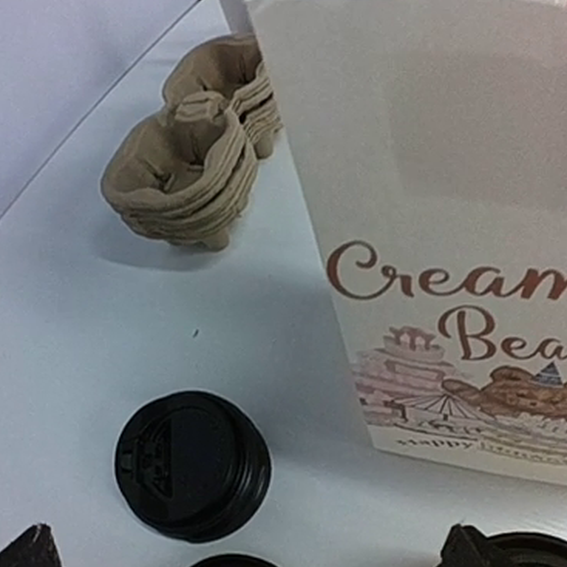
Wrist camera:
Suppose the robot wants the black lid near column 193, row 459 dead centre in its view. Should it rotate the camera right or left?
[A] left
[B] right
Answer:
[A] left
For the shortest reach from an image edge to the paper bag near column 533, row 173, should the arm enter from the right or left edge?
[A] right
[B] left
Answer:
[A] right
